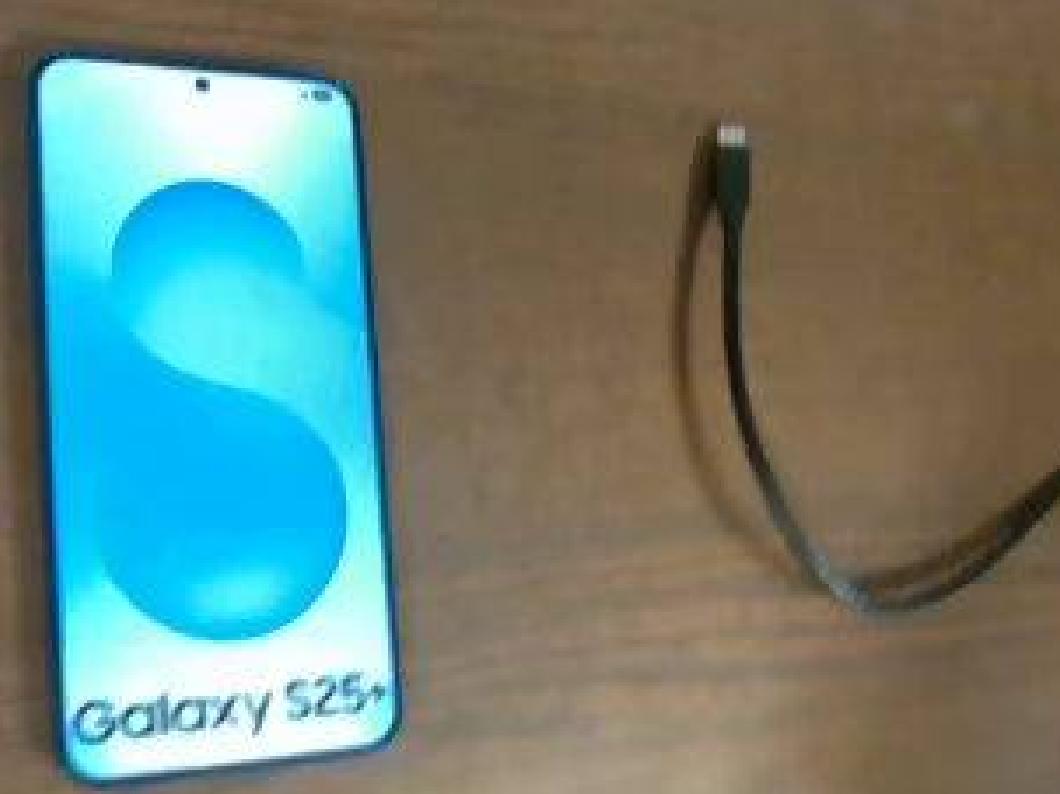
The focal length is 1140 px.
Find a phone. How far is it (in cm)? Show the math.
Location: (222, 638)
Edges: (195, 68), (232, 763)
Size in pixels = √((232 - 195)² + (763 - 68)²) = 696 px
Physical size ≈ 15.5 cm
Depth = focal length × physical size / size in pixels = 1140 × 15.5 / 696 = 25.4 cm
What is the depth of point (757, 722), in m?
0.311
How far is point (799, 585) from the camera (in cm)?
32.2
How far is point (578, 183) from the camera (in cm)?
30.7
